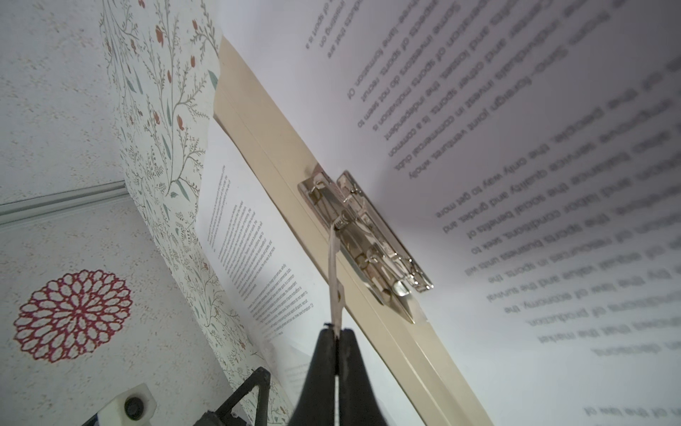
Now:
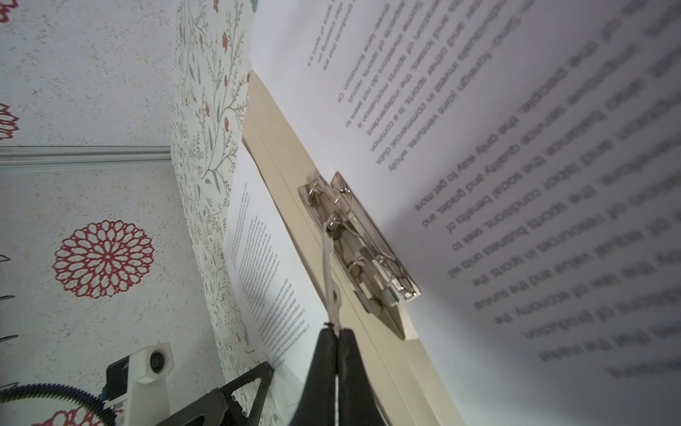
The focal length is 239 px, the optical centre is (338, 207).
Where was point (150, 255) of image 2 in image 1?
[127, 297]
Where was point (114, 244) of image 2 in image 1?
[82, 296]
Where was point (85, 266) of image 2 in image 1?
[54, 328]
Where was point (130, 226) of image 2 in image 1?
[97, 273]
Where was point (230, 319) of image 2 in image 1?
[229, 330]
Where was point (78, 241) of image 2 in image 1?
[39, 303]
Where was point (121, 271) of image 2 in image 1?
[98, 322]
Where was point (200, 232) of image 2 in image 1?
[177, 255]
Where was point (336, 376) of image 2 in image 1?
on the gripper
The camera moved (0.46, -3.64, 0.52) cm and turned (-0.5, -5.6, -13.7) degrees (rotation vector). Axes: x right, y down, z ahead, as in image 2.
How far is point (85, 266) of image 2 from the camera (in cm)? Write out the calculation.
Same point in image 1: (54, 328)
Lens distortion: small, but non-square pixels can throw off triangulation
Estimated depth ≈ 53.6 cm
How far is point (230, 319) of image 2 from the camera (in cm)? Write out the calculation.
Same point in image 1: (229, 330)
Lens distortion: small, but non-square pixels can throw off triangulation
Estimated depth ≈ 41.0 cm
